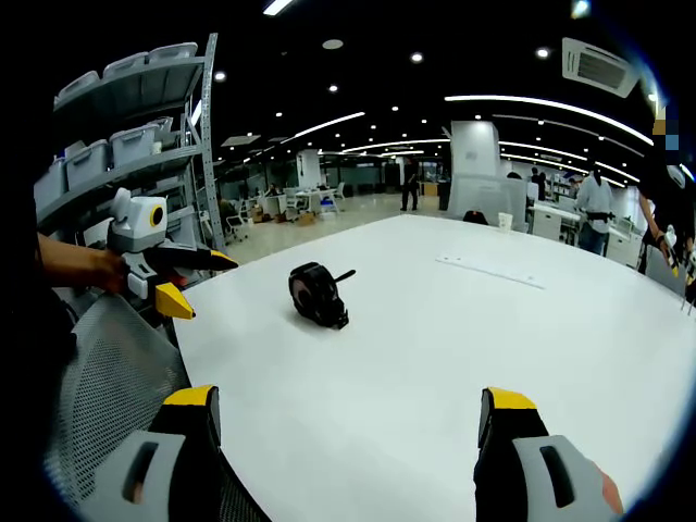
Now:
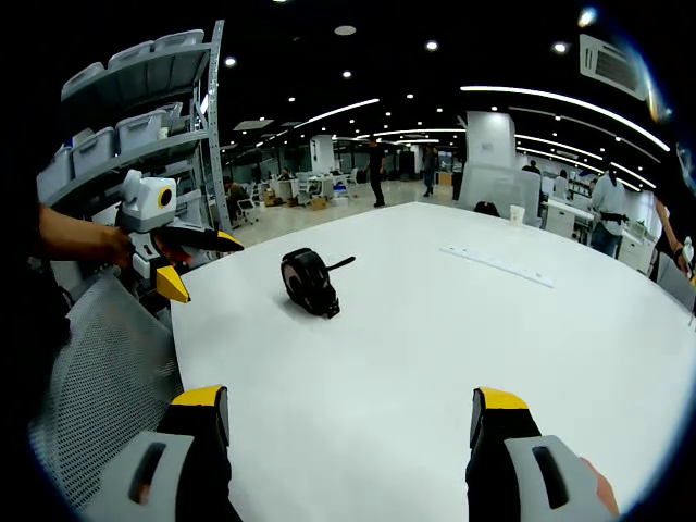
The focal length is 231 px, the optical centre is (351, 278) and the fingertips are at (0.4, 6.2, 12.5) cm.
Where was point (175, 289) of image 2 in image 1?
[178, 305]
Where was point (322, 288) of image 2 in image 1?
[331, 301]
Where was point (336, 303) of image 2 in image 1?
[345, 315]
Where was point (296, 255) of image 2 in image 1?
[305, 269]
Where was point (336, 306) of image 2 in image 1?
[345, 317]
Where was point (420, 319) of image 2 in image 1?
[424, 325]
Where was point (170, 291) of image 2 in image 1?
[172, 308]
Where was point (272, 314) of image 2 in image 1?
[280, 328]
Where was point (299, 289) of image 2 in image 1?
[309, 302]
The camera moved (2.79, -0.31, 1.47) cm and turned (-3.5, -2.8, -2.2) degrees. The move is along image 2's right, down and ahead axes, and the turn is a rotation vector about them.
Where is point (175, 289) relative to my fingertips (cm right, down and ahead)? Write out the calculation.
Same point in image 1: (178, 305)
Lens distortion: too large to triangulate
Depth ≈ 17.9 cm
Right of the camera ≈ -17.4 cm
Down from the camera ≈ 1.1 cm
Offset = (right, down, depth) − fingertips = (-17.4, 1.1, 17.9) − (0.4, 6.2, 12.5) = (-17.8, -5.1, 5.4) cm
Would the fingertips close on that exact spot? no
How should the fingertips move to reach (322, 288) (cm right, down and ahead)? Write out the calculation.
Same point in image 1: (331, 301)
Lens distortion: small
Without the rotation = (331, 301) rotated by (3.5, 2.8, 2.2) degrees = (342, 286)
Disparity in x = 342 − 322 = 20 px
Pixels from centre = 342 − 351 = -9 px
Depth = (focal length × move right − pixels from centre × move ahead) / disparity = (231 × 2.79 − (-9) × 1.47) / 20 = (644.49 − (-13.23)) / 20 = 657.72 / 20 = 32.9 cm
Right of the camera = (x − centre x) × depth / focal length = (322 − 351) × 32.9 / 231 = -4.1 cm
Down from the camera = (y − centre y) × depth / focal length = (288 − 278) × 32.9 / 231 = 1.4 cm
Offset = (right, down, depth) − fingertips = (-4.1, 1.4, 32.9) − (0.4, 6.2, 12.5) = (-4.5, -4.8, 20.4) cm
Would the fingertips close on that exact spot? no
